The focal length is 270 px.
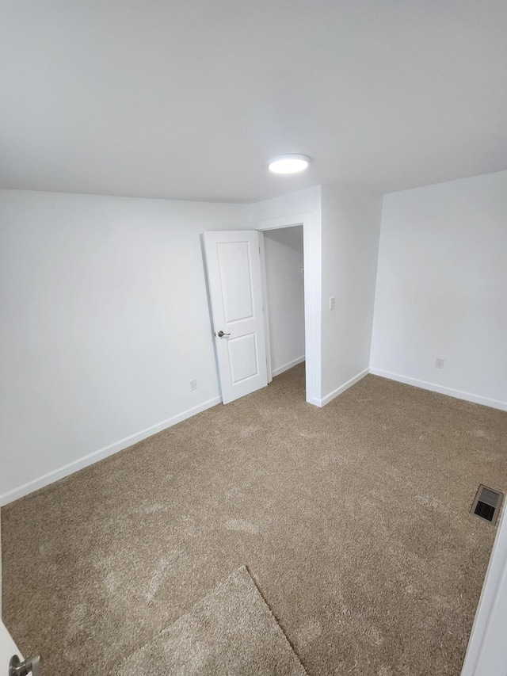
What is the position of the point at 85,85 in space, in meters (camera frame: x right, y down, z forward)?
(-0.52, -0.79, 0.83)

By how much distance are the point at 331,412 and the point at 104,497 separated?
2.20 meters

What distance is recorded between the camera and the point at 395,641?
121 cm

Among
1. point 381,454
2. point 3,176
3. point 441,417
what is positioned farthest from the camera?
point 441,417

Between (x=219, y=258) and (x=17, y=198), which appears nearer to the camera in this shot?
(x=17, y=198)

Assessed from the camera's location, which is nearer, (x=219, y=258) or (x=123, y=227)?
(x=123, y=227)

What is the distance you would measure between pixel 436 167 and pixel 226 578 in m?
3.12

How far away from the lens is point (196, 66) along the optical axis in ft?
2.56

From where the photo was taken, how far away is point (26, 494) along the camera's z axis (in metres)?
2.13

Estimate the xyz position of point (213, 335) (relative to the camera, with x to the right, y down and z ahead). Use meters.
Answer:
(-0.45, -0.03, 3.03)

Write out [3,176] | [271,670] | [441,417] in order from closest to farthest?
[271,670]
[3,176]
[441,417]

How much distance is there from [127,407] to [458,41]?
2.94 m

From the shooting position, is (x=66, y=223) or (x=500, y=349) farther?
(x=500, y=349)

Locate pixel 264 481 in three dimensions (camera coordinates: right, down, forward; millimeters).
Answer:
(90, 1127, 2104)

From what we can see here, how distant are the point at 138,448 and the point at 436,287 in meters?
3.53

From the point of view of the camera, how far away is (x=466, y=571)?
4.73 feet

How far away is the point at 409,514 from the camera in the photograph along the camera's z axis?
5.80 ft

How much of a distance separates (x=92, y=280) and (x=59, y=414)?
113 cm

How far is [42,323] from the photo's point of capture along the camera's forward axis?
6.67 feet

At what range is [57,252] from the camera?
6.63 feet

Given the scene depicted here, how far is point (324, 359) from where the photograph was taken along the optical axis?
2879 mm

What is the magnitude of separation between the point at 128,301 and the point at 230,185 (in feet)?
4.36

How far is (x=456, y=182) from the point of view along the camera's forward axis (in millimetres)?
2586
